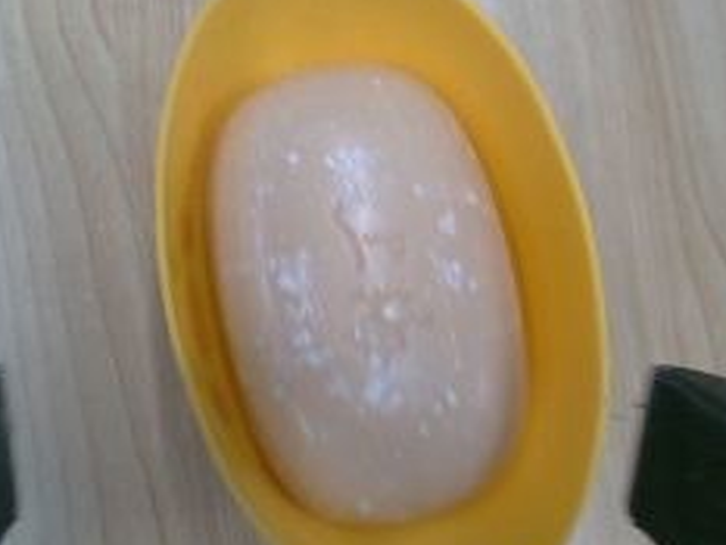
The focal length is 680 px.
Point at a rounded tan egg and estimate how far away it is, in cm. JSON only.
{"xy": [363, 260], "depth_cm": 12.5}
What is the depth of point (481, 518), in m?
0.13
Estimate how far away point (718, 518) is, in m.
0.08
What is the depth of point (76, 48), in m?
0.18
